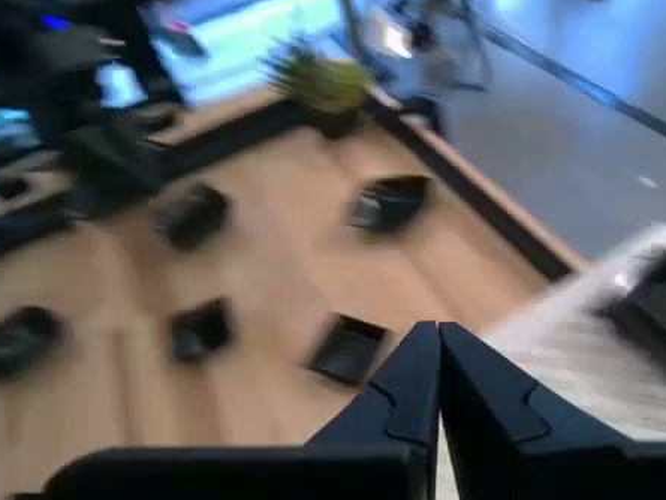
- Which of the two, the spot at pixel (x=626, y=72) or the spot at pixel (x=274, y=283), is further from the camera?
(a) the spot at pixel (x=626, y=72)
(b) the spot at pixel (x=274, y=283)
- (a)
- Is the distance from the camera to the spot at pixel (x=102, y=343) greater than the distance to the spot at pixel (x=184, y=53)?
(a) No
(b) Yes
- (a)
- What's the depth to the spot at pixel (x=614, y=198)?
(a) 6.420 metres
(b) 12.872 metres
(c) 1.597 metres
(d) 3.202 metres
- (c)
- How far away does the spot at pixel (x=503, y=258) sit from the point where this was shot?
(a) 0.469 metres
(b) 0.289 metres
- (a)
